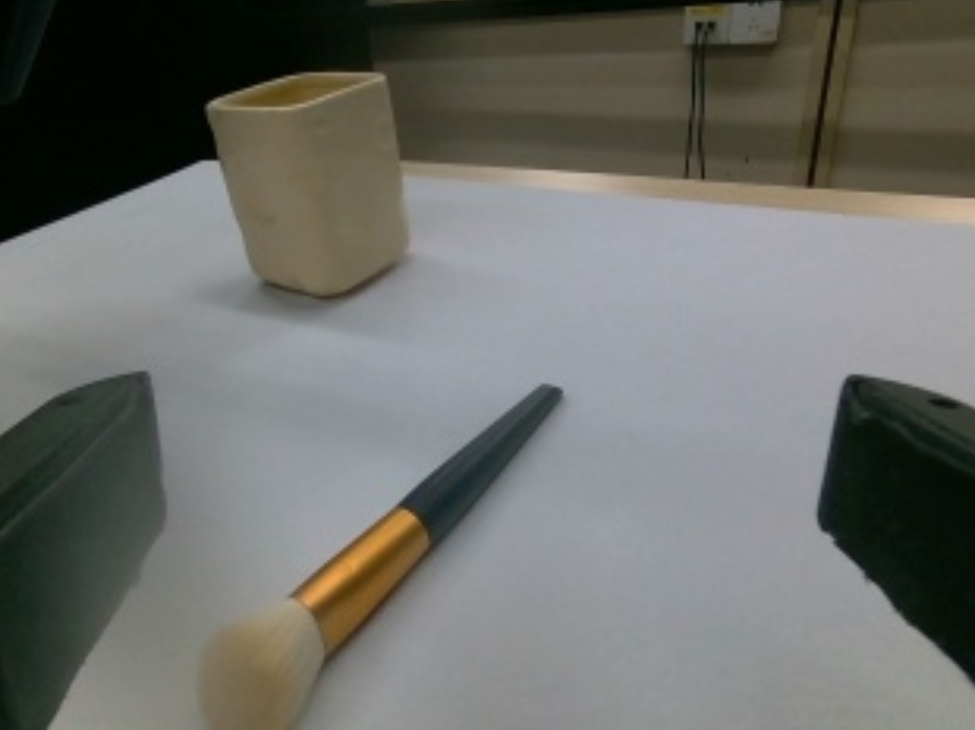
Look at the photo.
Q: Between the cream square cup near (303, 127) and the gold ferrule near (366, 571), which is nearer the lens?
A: The gold ferrule
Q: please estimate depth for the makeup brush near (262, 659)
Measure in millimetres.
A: 168 millimetres
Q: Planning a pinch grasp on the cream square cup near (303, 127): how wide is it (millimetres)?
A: 95 millimetres
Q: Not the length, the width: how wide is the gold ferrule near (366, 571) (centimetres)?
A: 1.8 centimetres
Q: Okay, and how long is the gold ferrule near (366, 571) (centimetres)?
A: 4.3 centimetres
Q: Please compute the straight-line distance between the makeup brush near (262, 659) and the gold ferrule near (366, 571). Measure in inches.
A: 1.6 inches
